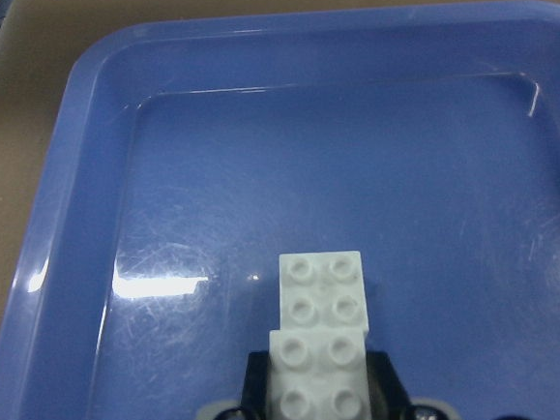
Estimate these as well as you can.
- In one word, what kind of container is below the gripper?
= Tray
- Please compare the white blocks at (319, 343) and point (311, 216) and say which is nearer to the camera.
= white blocks at (319, 343)
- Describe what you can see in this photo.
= A shallow blue tray with raised, rounded edges fills most of the view, with a brownish surface visible past its rim. Near the bottom are pale studded toy bricks, one held between dark gripper fingers and another just beyond it. A bright light reflects off the tray's smooth floor.
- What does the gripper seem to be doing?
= Stacking or joining toy bricks
